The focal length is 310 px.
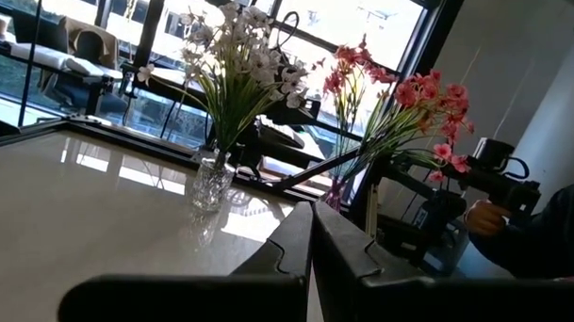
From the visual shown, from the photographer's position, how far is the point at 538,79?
2923 mm

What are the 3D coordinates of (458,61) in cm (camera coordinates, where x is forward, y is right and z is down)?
(299.3, 168.6, -97.8)

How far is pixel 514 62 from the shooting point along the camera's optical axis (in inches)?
115.29

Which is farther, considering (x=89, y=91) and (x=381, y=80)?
(x=89, y=91)

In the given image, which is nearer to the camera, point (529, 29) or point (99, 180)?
point (99, 180)

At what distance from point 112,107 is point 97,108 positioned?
0.316ft

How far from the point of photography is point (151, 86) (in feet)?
3.390

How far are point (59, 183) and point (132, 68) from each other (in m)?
0.701

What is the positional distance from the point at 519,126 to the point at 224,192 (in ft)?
11.427

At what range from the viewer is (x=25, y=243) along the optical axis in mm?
335

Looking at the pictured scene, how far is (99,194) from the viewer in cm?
48.3

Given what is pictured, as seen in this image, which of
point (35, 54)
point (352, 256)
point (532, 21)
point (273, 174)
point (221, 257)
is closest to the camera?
point (352, 256)

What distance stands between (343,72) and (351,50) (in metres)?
0.048

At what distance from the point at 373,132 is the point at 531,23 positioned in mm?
3224

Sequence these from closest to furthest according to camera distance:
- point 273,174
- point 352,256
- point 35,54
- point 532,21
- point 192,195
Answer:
point 352,256, point 192,195, point 273,174, point 35,54, point 532,21

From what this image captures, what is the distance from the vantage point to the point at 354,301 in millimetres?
64

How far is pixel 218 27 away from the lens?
46.6 centimetres

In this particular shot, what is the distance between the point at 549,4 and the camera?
2794 mm

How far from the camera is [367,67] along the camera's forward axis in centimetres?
66.0

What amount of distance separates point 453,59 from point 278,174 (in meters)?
2.912

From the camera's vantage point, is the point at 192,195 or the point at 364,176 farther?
the point at 364,176

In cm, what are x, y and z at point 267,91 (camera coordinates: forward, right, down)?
(48.2, -3.2, -10.9)

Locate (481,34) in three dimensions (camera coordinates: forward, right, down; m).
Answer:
(2.914, 1.860, -1.216)
